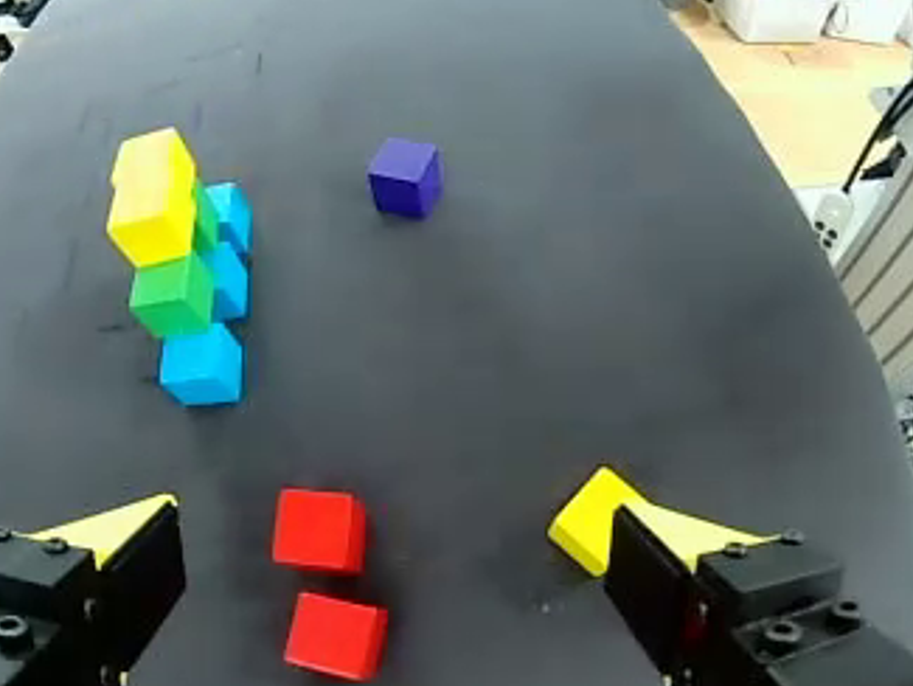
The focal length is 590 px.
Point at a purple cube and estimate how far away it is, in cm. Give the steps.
Position in the image: (405, 167)
Opposite edges: (404, 141), (404, 215)
Size in the image = 215 − 141 = 74 px
Real size ≈ 4.1 cm
Depth = focal length × real size / size in the image = 590 × 4.1 / 74 = 32.7 cm
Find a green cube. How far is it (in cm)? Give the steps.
Position in the image: (175, 293)
Opposite edges: (166, 263), (178, 336)
Size in the image = √((178 − 166)² + (336 − 263)²) = 74 px
Real size ≈ 3.4 cm
Depth = focal length × real size / size in the image = 590 × 3.4 / 74 = 27.1 cm
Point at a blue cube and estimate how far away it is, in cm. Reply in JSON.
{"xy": [200, 364], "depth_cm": 26.5}
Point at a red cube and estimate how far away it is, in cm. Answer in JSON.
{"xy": [338, 636], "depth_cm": 19.2}
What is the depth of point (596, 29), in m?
0.414
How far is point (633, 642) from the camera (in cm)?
19.8
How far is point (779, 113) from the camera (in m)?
1.388
